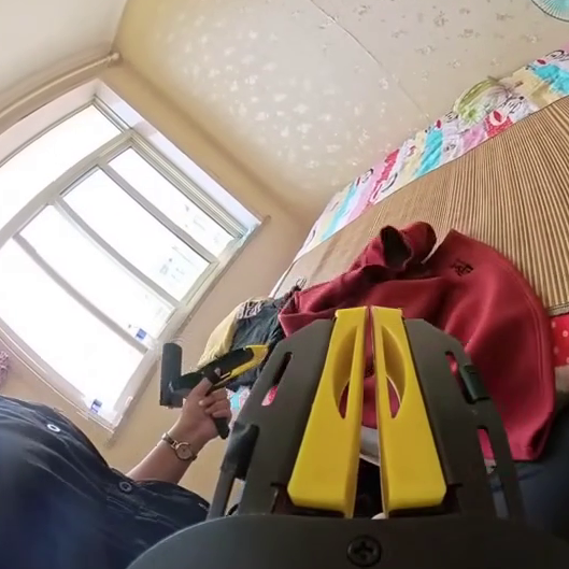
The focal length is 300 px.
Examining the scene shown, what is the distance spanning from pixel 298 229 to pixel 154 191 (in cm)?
125.6

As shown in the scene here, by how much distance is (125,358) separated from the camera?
6.055ft

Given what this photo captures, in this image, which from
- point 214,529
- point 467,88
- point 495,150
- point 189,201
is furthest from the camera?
point 189,201

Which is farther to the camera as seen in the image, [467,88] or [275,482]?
[467,88]

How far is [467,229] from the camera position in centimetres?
56.4

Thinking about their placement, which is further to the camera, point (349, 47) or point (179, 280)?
point (179, 280)

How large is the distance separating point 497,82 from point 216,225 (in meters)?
2.213

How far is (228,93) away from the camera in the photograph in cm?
212.4

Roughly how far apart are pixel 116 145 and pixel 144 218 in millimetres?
780

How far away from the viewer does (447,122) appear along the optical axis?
1344 mm

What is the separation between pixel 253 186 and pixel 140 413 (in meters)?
1.896

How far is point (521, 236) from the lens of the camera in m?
0.404

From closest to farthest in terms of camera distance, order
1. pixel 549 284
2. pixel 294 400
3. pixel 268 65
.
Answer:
pixel 294 400, pixel 549 284, pixel 268 65

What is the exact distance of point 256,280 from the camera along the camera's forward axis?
7.612 ft

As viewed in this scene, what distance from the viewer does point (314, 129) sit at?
2.011m

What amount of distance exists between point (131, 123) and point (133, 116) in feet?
0.268

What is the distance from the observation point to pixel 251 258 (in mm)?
2364

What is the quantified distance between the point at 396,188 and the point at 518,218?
0.835m

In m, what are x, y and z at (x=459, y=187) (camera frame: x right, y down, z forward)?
(0.473, -0.286, 0.731)

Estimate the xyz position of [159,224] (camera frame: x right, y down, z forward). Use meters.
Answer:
(-0.988, -0.472, 2.323)

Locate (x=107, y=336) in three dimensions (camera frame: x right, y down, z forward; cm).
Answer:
(-118.1, 29.9, 184.8)

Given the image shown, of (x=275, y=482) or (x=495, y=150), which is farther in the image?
(x=495, y=150)

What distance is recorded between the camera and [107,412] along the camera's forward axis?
5.396 feet
